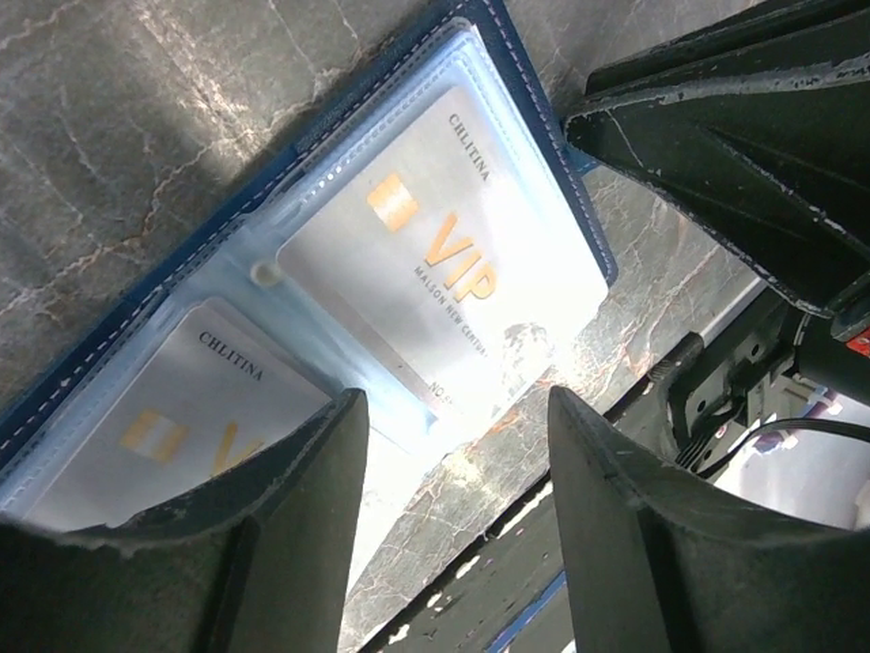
Q1. In the direction the gripper is pointing, how far off is the pale credit card @ (430,257)?
A. 21 mm
B. 10 mm
C. 43 mm
A1. A

Q2. Is the closest approach of the TCP's axis to the card holder @ (242,272) within 30 mm?
A. Yes
B. No
A2. B

Q3. So if I just push forward from here, do I pass within 20 mm of the pale credit card @ (430,257)?
A. No
B. Yes
A3. A

